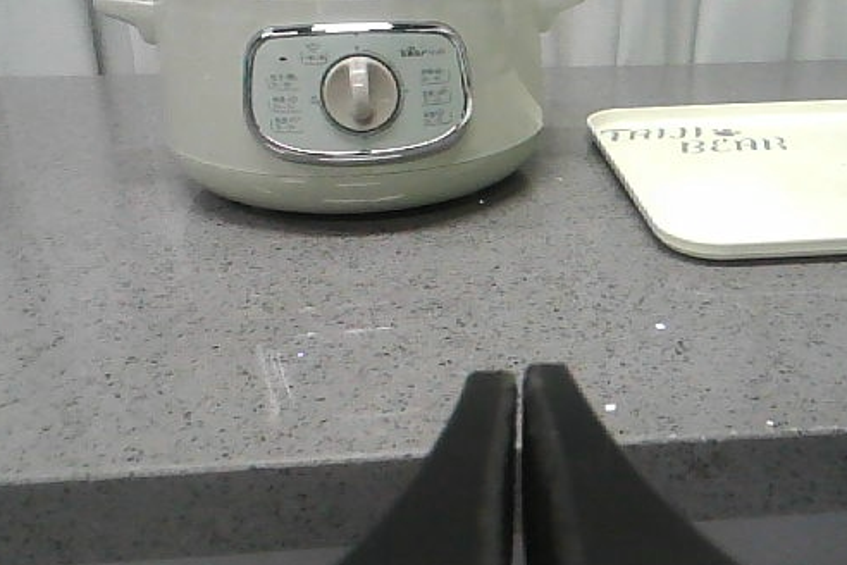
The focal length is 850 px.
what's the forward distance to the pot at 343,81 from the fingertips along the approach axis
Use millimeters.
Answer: 335 mm
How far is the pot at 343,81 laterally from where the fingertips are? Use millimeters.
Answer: 82 mm left
